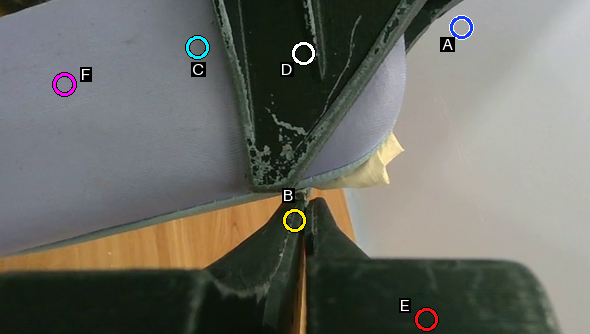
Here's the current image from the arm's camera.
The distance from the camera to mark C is 4.2 in.
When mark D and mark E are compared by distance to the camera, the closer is mark E.
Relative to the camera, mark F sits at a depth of 4.3 in.
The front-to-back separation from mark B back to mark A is 23.0 in.
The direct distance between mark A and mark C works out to 28.5 in.
